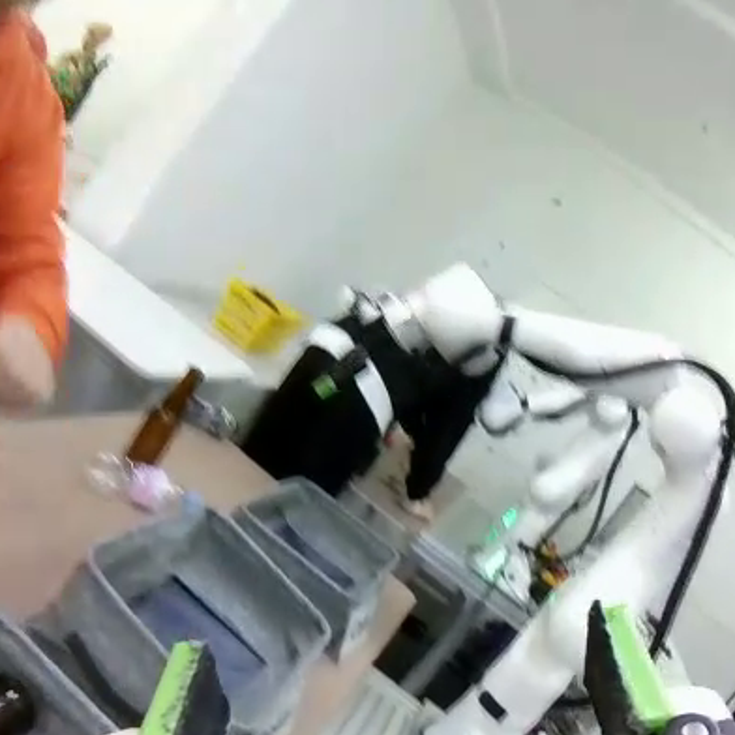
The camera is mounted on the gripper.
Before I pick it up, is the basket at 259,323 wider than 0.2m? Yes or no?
yes
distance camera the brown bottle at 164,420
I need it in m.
About 0.9m.
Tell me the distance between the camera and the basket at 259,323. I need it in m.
Maybe 2.4m.
